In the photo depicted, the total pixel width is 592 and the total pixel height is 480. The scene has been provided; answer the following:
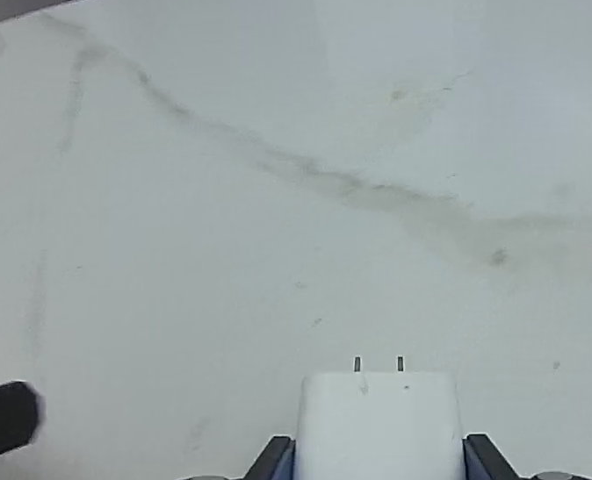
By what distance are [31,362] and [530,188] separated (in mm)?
222

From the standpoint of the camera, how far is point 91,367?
9.88 inches

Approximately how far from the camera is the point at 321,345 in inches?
9.08

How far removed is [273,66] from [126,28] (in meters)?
0.15

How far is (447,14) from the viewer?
35.5 cm

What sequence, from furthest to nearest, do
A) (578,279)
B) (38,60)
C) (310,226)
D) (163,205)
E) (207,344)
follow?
(38,60)
(163,205)
(310,226)
(207,344)
(578,279)

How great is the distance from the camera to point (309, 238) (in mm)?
266

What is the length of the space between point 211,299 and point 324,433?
0.427 ft

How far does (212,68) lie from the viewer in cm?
37.1

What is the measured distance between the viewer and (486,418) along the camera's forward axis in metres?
0.20

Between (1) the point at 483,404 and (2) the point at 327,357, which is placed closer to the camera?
(1) the point at 483,404

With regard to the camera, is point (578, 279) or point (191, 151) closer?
point (578, 279)

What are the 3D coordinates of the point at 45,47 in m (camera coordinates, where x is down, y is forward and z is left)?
(-0.147, 0.460, 0.193)

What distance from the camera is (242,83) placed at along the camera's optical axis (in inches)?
13.88

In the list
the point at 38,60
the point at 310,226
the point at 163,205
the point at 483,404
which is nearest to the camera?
the point at 483,404

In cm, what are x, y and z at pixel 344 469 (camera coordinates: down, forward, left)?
(4.6, 12.7, -0.9)

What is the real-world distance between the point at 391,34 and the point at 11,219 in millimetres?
229

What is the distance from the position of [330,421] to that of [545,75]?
9.20 inches

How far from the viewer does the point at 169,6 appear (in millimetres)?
445

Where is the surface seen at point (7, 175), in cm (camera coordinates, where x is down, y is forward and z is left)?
(-4.0, 35.9, 17.0)

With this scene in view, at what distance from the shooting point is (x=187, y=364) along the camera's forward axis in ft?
0.79

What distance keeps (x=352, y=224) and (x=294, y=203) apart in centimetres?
3.0

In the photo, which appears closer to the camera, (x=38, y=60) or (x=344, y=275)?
(x=344, y=275)
